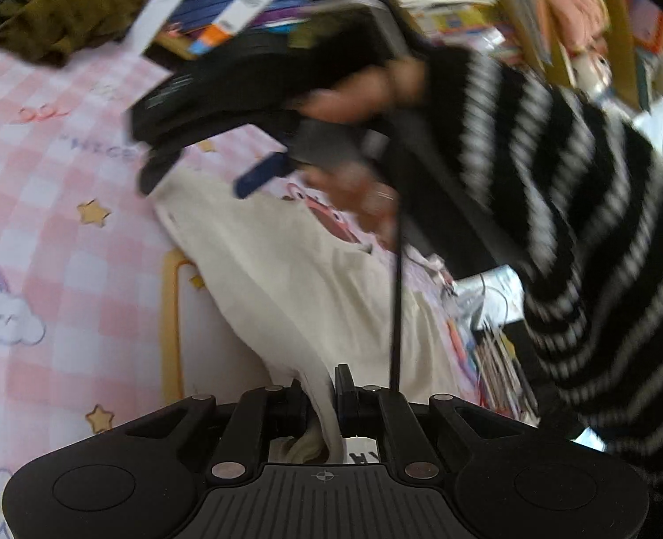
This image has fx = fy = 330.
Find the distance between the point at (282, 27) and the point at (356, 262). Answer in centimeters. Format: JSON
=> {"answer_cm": 41.9}
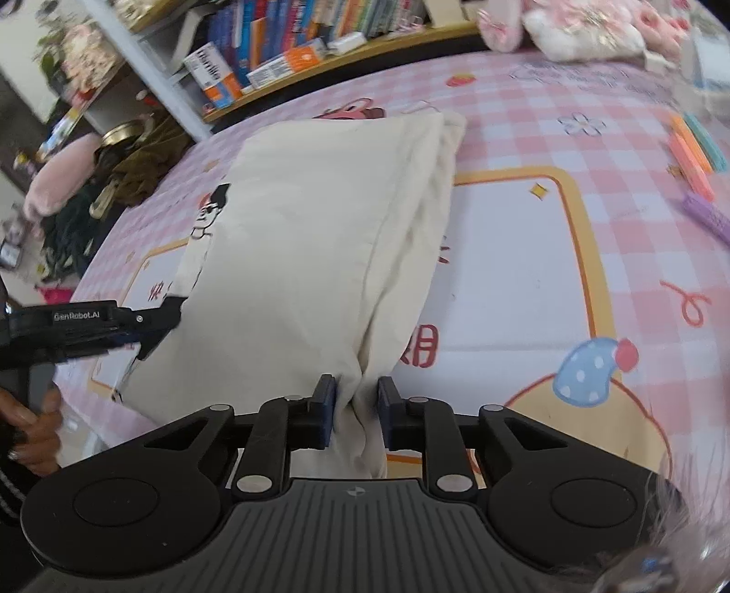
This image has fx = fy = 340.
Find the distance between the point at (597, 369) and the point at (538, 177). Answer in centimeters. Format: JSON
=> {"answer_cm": 14.3}
